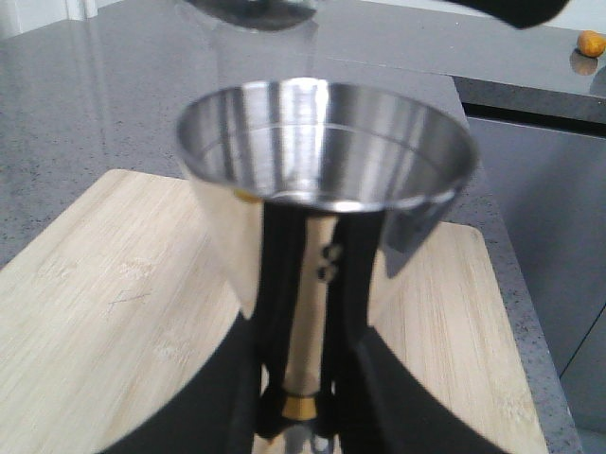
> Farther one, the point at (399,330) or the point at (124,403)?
My answer is the point at (399,330).
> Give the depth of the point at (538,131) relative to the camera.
Roughly 750 millimeters from the viewpoint.
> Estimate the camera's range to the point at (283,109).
Estimated at 120 millimeters.
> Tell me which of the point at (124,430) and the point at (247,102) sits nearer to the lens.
It's the point at (247,102).
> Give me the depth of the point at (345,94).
Around 123 millimeters.
